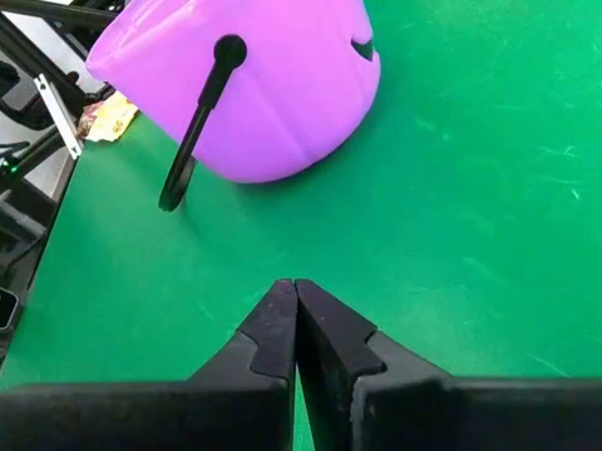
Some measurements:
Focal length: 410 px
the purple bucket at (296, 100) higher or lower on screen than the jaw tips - Higher.
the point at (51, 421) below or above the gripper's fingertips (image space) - Below.
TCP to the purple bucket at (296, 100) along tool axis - 0.150 m.
